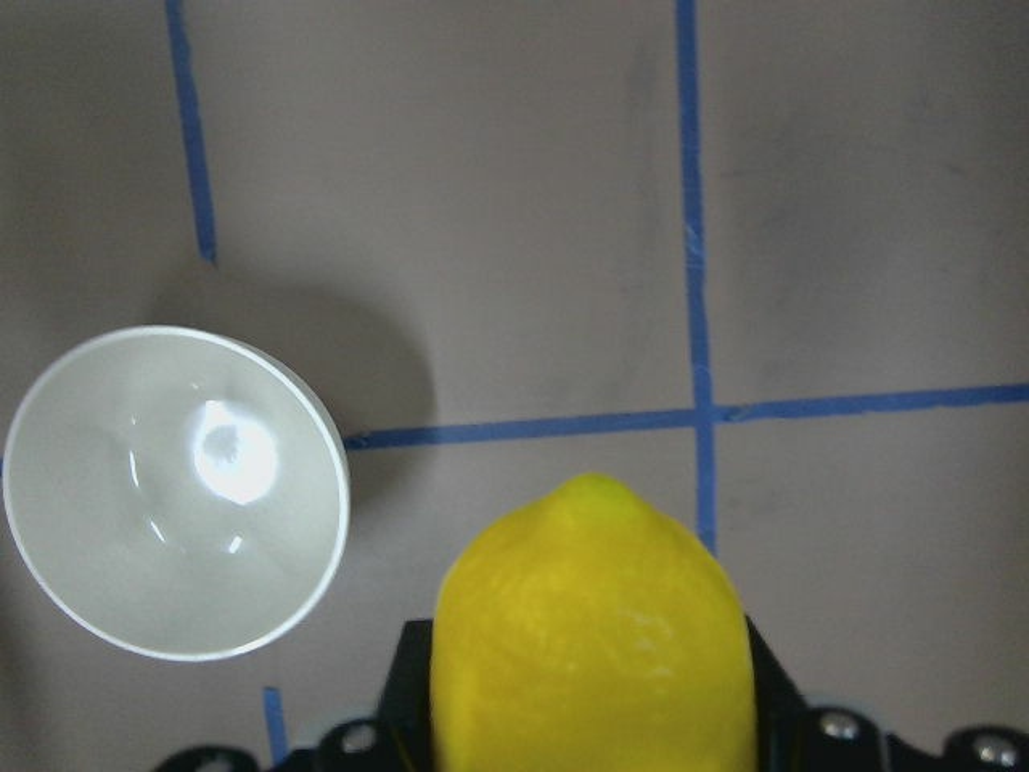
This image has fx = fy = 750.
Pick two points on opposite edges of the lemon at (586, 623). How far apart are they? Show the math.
Physical size ≈ 5.6 cm
Edges: (434, 623), (745, 623)
Apparent size = 745 - 434 = 311 px
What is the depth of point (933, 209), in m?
0.37
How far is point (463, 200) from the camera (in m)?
0.37
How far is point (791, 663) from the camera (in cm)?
41.3
